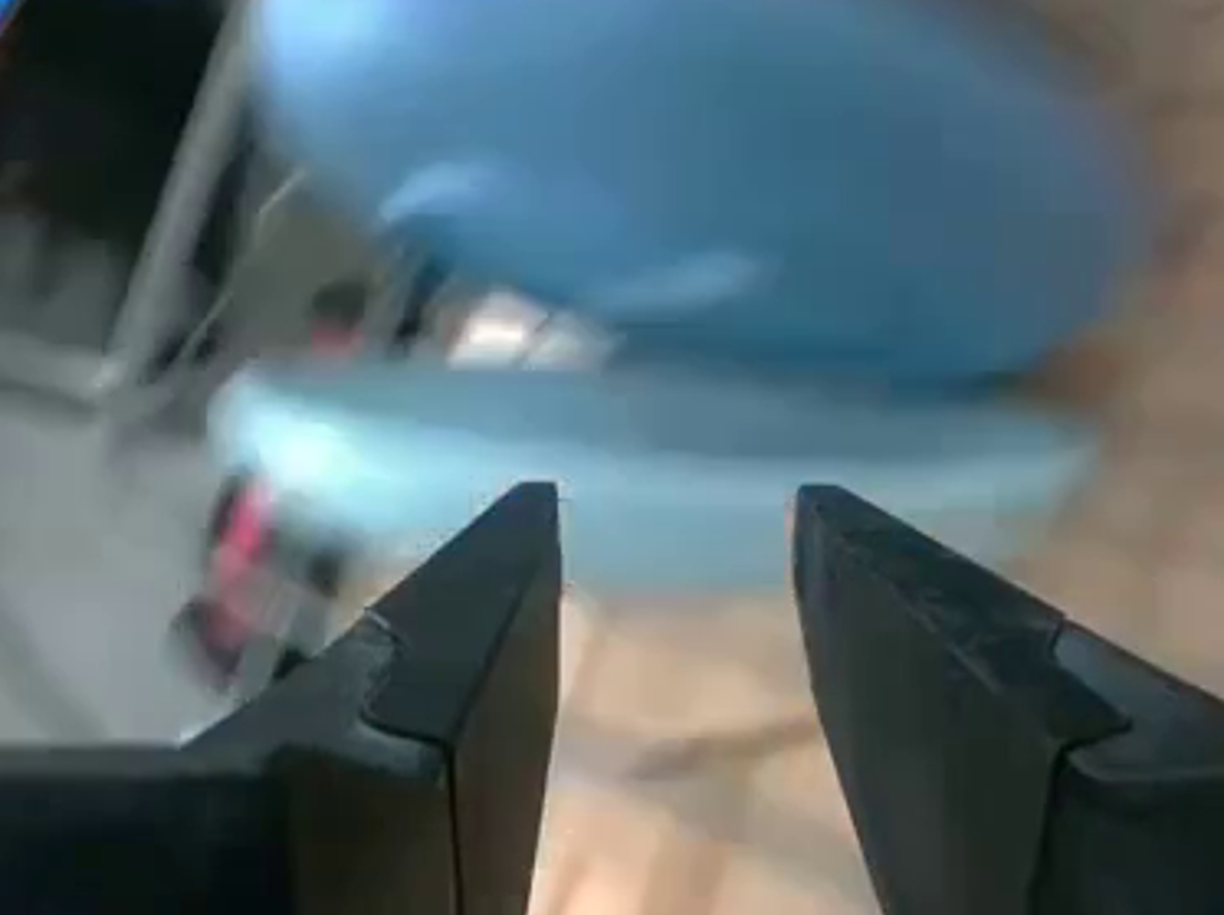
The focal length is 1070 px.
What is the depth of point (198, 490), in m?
2.117
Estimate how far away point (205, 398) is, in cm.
221.7
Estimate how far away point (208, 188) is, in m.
2.321
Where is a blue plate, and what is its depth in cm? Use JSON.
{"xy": [700, 132], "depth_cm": 16.3}
